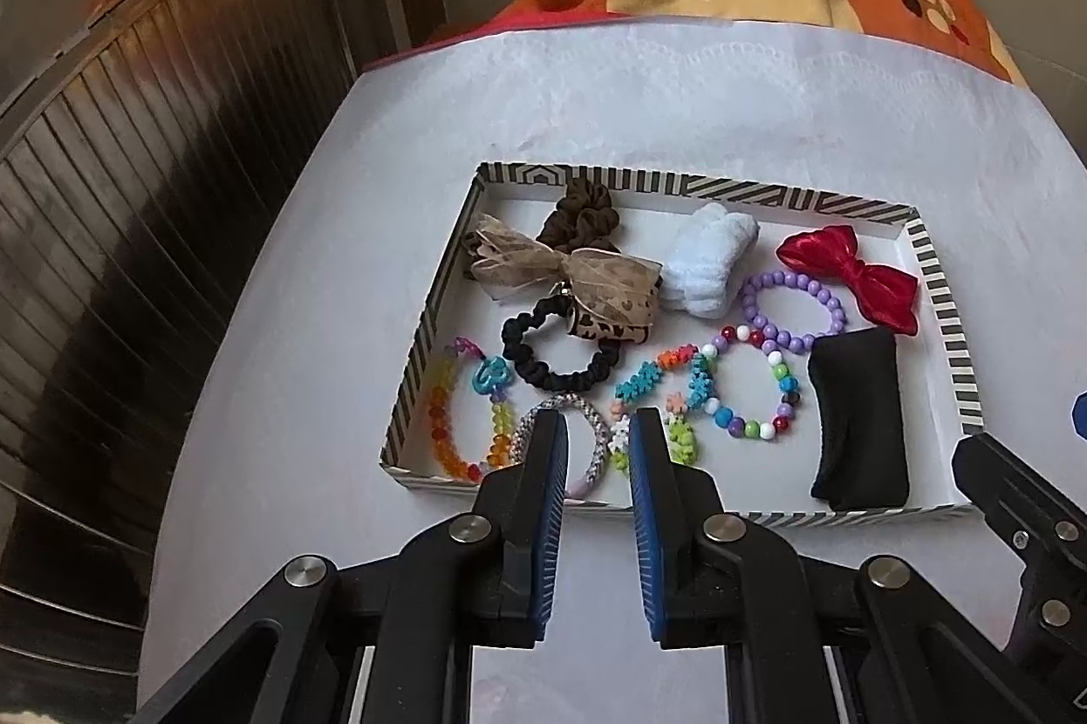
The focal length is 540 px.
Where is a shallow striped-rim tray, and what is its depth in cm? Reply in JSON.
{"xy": [945, 304], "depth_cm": 30.6}
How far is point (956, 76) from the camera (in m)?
0.44
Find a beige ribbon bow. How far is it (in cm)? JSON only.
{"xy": [565, 274], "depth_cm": 32.3}
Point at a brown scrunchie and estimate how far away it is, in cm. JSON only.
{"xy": [578, 217], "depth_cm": 35.4}
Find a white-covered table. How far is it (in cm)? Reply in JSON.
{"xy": [775, 112], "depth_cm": 42.3}
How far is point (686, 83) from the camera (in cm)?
43.5
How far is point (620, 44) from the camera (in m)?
0.45
